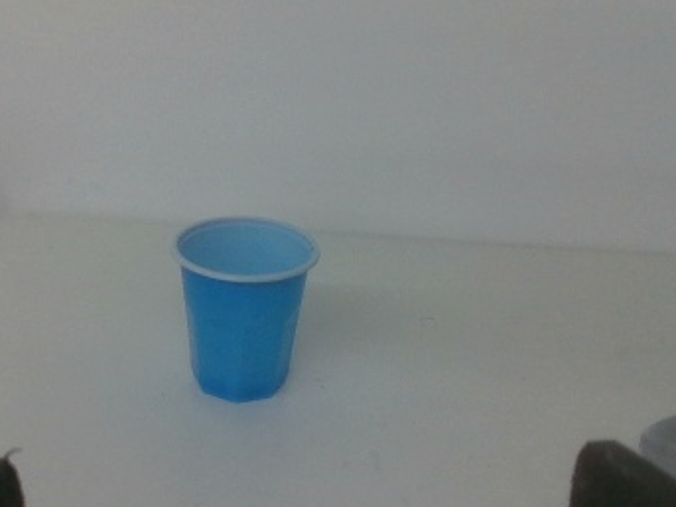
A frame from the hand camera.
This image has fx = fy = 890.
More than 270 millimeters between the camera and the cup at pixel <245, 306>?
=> yes
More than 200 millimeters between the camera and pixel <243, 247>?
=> yes
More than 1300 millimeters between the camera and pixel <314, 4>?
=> no
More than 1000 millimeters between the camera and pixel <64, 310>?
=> no
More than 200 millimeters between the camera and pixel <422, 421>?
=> yes
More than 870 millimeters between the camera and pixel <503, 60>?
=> no
